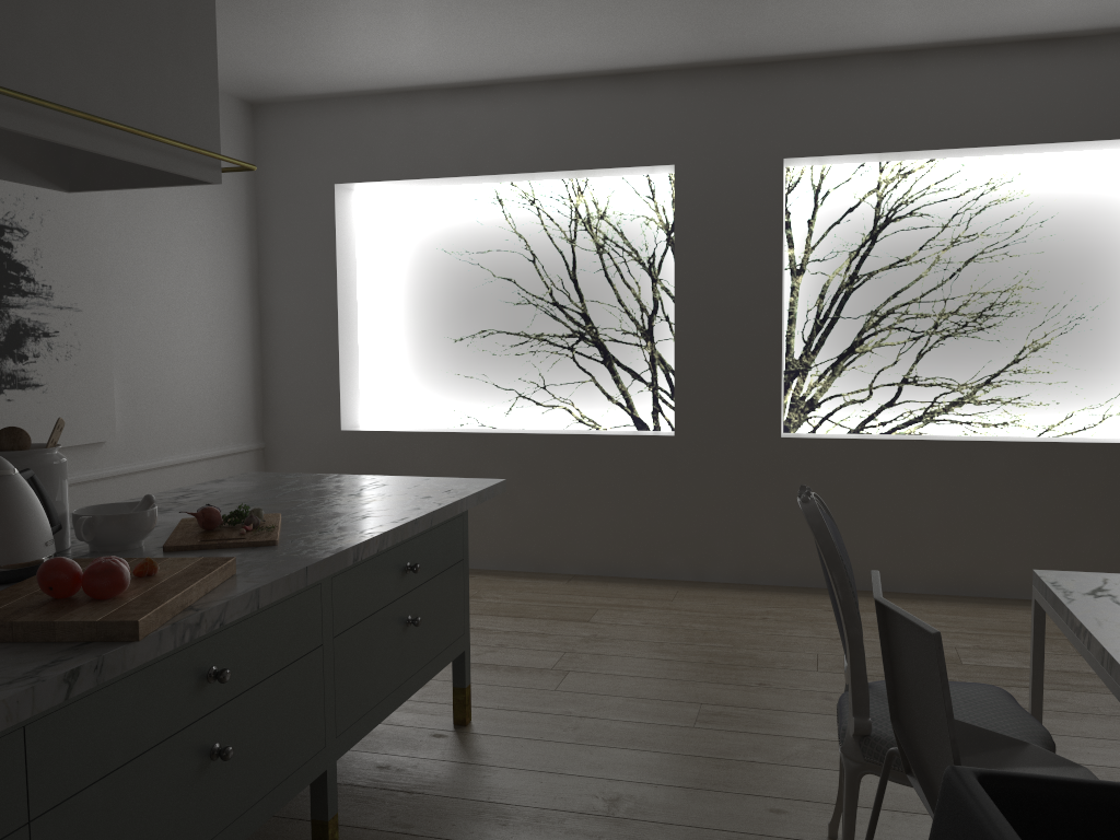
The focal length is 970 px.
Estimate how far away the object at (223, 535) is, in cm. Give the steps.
Endpoints: (168, 537), (280, 530)
Real span ≈ 24.5 cm
Span in pixels = √((280 − 168)² + (537 − 530)²) = 112 px
Depth = focal length × real span ÷ span in pixels = 970 × 24.5 ÷ 112 = 212.2 cm
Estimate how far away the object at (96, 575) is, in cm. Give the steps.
Endpoints: (36, 573), (155, 573)
Real span ≈ 18.7 cm
Span in pixels = 155 − 36 = 119 px
Depth = focal length × real span ÷ span in pixels = 970 × 18.7 ÷ 119 = 152.4 cm
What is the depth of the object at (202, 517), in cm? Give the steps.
Endpoints: (180, 513), (221, 513)
Real span ≈ 8.6 cm
Span in pixels = 221 − 180 = 41 px
Depth = focal length × real span ÷ span in pixels = 970 × 8.6 ÷ 41 = 203.5 cm
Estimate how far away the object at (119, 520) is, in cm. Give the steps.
Endpoints: (74, 533), (157, 517)
Real span ≈ 17.0 cm
Span in pixels = √((157 − 74)² + (533 − 517)²) = 85 px
Depth = focal length × real span ÷ span in pixels = 970 × 17.0 ÷ 85 = 194.0 cm
